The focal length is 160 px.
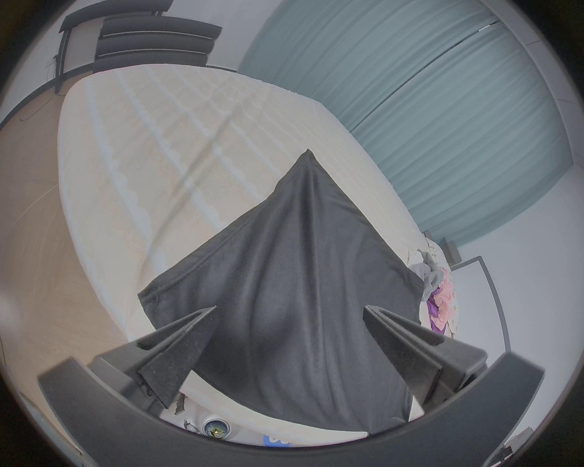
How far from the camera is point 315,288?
21.3cm

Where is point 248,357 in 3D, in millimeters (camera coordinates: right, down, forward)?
(-42, 122, 128)

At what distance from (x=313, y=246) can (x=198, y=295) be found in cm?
17.0

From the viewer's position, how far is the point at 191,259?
140 mm

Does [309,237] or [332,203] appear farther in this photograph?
[332,203]

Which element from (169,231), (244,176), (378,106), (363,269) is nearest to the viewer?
(169,231)

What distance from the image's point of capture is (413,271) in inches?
19.06

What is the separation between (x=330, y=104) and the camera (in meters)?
1.226

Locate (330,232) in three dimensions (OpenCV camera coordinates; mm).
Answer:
(72, -2, 284)

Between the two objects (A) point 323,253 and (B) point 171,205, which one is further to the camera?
(A) point 323,253

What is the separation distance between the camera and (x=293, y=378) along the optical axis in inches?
5.52

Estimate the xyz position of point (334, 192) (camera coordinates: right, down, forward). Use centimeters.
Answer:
(10.1, -9.4, 35.5)

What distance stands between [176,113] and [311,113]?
2.228 ft

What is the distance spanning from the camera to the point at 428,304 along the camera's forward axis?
1.740 feet

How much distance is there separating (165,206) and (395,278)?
1.699ft

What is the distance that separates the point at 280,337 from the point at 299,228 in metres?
0.151

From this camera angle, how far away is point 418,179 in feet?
3.966

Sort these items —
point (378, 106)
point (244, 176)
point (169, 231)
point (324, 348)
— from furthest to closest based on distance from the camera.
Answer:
point (378, 106)
point (244, 176)
point (324, 348)
point (169, 231)

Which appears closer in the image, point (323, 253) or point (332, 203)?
point (323, 253)

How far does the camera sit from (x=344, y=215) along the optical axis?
34.1 cm

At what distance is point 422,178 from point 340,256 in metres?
1.574

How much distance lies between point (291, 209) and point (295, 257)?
0.076 metres

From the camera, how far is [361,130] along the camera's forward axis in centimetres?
123.8
